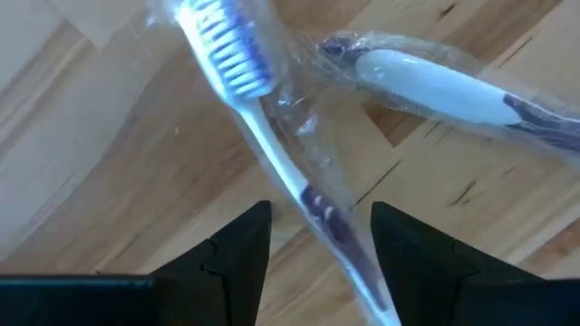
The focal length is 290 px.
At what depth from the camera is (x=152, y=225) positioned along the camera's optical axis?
0.388 feet

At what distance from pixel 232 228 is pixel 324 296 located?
87mm

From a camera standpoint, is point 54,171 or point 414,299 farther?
point 54,171

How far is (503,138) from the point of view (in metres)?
0.120

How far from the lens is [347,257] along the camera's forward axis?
128mm

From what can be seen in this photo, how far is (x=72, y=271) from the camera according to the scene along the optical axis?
116 mm

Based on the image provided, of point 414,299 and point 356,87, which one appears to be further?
point 356,87

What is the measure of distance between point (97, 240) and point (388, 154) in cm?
12.2

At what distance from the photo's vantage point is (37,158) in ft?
0.338

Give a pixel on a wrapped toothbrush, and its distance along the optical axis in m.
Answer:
(271, 155), 0.113 m

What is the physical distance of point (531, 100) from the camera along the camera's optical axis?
113 mm

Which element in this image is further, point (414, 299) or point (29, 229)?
point (29, 229)

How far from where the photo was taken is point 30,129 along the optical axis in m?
0.100

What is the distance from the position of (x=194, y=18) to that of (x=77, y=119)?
0.055 metres

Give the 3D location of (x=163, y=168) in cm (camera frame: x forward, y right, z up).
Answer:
(11.3, -5.0, -0.1)

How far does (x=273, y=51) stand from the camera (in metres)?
0.102

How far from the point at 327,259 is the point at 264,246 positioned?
56 millimetres

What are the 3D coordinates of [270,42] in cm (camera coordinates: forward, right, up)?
(10.1, -0.7, 4.3)
